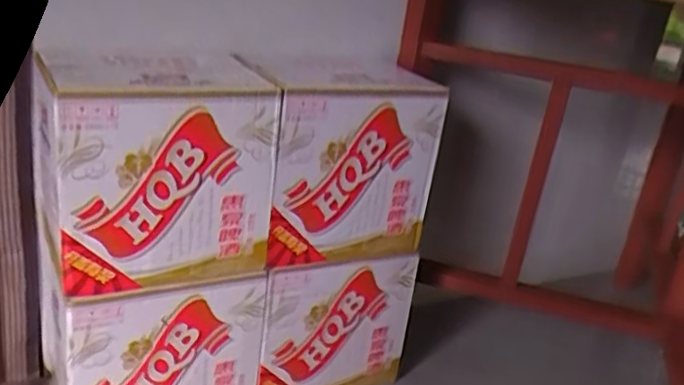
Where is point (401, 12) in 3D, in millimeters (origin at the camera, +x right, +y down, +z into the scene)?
(106, -319, 1190)

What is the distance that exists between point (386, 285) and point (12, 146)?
656mm

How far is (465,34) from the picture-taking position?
1361 mm

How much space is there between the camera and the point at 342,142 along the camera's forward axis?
1.024 meters

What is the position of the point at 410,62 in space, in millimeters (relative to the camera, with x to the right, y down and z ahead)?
(123, -235, 1204)

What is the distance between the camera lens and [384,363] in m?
1.262

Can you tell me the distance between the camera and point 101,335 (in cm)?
95.8

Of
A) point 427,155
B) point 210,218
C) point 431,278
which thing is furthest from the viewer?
point 431,278

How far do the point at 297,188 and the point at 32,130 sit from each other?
0.411 meters

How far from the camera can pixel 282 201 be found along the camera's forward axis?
102.3 centimetres

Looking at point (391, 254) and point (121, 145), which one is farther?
point (391, 254)

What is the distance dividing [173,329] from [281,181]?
27.9cm

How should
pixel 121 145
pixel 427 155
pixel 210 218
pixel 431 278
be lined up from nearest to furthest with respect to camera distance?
1. pixel 121 145
2. pixel 210 218
3. pixel 427 155
4. pixel 431 278

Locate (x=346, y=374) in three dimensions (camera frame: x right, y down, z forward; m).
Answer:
(0.007, 0.334, 1.226)

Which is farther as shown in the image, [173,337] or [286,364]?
[286,364]

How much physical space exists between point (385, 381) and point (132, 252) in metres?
0.583

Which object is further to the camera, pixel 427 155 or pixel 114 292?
pixel 427 155

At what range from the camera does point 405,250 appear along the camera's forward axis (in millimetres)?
1196

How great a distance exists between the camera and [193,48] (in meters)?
1.099

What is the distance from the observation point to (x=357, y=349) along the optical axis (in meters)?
1.221

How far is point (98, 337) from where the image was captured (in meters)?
0.956

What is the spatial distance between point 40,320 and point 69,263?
31.6cm

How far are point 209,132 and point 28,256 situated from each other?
16.32 inches
